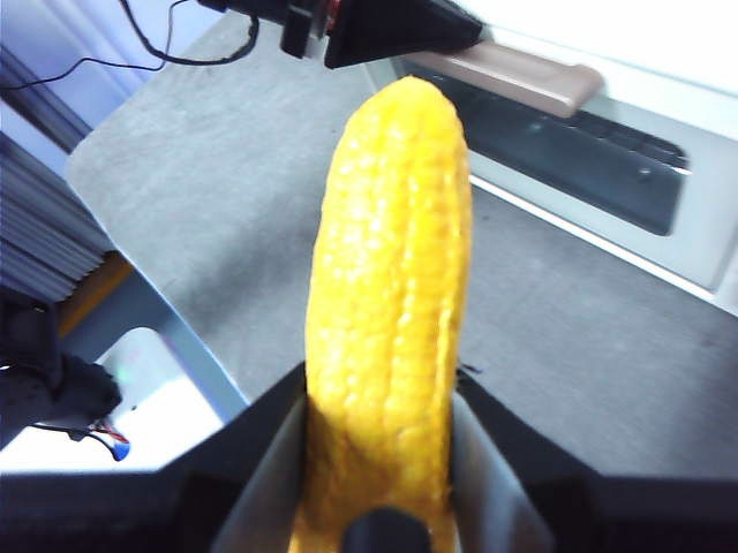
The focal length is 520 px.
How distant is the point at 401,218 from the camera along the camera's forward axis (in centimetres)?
10.0

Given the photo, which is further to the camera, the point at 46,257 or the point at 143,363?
the point at 46,257

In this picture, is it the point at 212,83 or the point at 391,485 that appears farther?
the point at 212,83

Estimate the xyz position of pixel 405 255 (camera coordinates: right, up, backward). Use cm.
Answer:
(0.5, 0.4, -10.0)

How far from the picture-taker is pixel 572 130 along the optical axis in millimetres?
307

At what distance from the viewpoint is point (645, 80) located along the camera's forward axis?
0.782 ft

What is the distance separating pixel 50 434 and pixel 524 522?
539mm

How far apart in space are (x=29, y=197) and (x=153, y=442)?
47.10 inches

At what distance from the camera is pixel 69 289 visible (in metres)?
1.584

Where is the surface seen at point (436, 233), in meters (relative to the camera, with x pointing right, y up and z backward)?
(0.011, 0.008, -0.101)

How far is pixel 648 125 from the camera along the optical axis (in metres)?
0.259

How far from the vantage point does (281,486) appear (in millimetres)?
95

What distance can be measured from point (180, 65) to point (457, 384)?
0.750 m

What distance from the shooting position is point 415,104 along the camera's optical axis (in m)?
0.104

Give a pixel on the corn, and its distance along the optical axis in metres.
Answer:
[392, 312], 0.100 metres

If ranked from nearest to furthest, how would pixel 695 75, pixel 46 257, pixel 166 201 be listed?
pixel 695 75 → pixel 166 201 → pixel 46 257

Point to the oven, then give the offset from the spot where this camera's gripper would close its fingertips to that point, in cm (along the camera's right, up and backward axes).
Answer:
[646,149], offset (14.1, 9.2, -14.0)

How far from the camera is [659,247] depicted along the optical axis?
13.13 inches

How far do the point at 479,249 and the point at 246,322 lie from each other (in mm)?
223
